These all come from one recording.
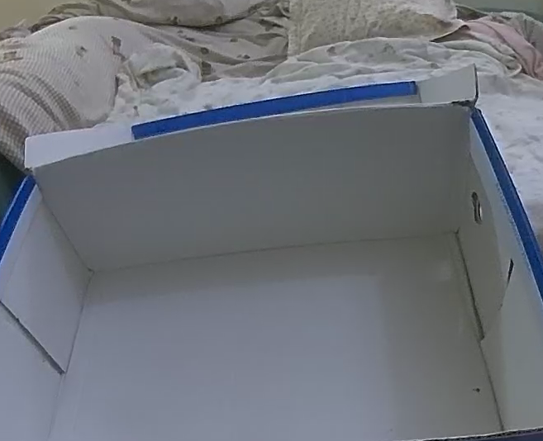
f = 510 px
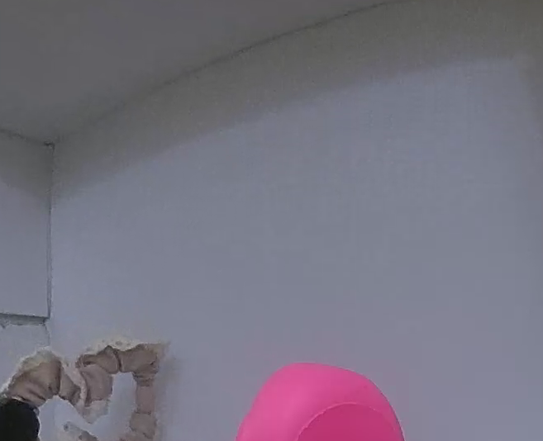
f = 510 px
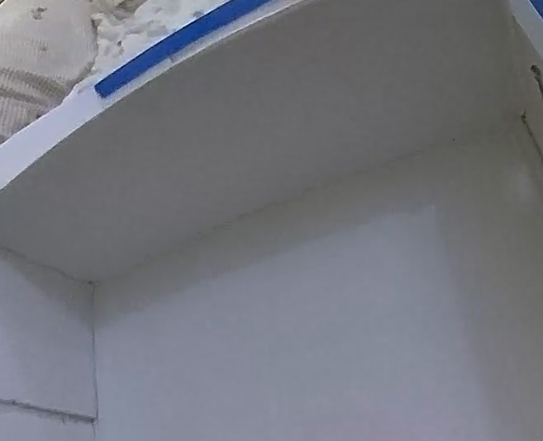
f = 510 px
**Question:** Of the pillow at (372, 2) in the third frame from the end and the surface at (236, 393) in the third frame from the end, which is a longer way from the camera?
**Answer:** The pillow at (372, 2) in the third frame from the end.

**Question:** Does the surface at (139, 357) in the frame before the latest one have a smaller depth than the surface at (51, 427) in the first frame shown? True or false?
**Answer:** True.

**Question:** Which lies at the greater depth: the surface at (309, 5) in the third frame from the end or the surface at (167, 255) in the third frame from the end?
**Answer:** The surface at (309, 5) in the third frame from the end.

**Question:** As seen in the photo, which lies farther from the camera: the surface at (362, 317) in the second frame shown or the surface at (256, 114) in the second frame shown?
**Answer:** The surface at (256, 114) in the second frame shown.

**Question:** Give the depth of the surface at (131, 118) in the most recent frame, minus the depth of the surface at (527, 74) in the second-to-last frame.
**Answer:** 3 inches.

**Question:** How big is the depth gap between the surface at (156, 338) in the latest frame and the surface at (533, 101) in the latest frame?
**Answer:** About 3 inches.

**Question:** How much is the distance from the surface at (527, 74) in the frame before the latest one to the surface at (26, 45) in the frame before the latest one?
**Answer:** About 8 inches.

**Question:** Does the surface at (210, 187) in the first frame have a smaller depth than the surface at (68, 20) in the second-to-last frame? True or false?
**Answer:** False.

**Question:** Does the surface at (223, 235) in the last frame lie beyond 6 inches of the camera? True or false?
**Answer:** True.

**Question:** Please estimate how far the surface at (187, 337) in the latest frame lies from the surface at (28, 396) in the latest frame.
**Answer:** About 4 inches.

